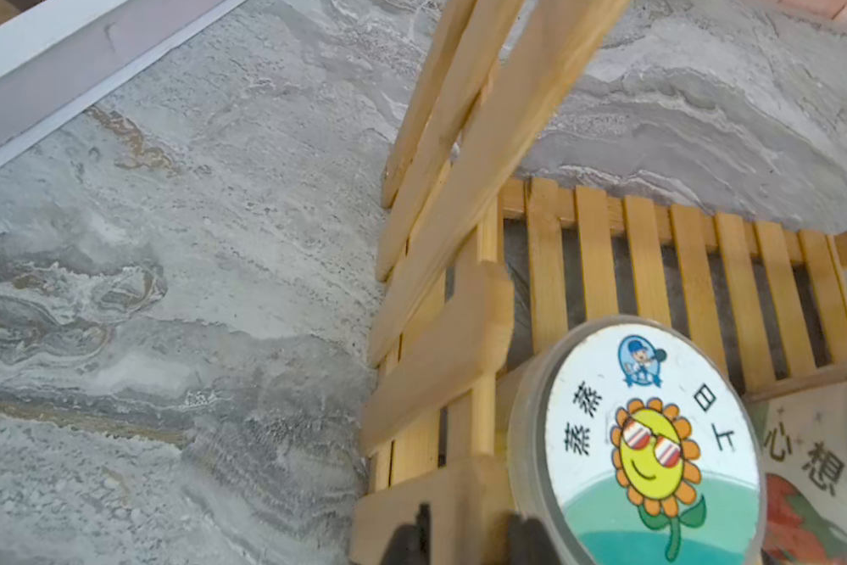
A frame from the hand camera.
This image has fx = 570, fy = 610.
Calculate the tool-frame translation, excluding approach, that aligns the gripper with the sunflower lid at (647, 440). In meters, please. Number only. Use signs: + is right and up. [0.056, -0.050]
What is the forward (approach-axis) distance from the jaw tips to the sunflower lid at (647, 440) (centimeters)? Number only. 6.6
